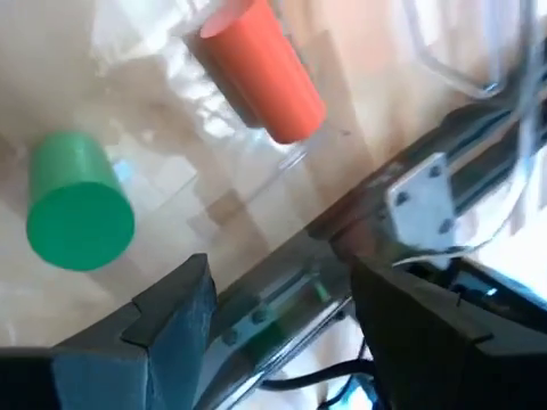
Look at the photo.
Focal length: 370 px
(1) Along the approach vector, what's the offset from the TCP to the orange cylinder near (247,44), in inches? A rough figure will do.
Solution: 3 inches
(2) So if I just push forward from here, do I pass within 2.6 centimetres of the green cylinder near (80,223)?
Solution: no
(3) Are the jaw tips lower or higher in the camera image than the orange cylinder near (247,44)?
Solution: lower
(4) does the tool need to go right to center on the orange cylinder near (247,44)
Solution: no
